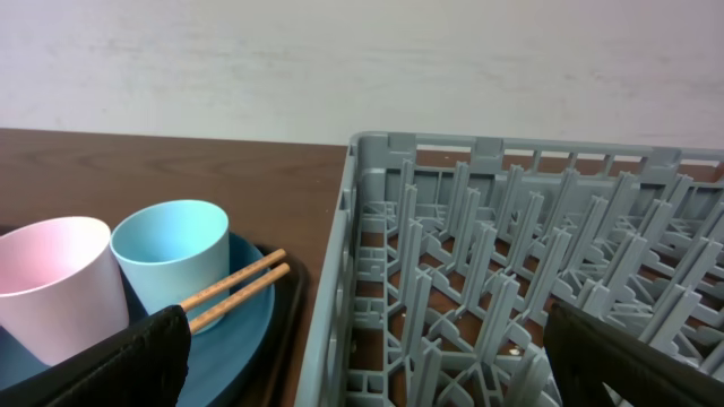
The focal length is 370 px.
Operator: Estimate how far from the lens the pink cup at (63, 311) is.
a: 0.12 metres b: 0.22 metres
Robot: b
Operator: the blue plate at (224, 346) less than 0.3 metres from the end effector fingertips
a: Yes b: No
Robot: a
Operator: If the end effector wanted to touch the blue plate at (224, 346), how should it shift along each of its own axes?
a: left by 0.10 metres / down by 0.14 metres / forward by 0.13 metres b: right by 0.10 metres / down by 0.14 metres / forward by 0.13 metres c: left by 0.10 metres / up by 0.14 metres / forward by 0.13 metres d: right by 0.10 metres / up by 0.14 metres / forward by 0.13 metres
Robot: a
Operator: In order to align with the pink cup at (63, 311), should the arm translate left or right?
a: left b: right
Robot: a
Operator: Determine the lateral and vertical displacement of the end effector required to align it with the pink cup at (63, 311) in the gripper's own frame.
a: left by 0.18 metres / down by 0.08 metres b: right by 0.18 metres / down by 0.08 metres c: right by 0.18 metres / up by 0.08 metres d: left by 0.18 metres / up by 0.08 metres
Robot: a
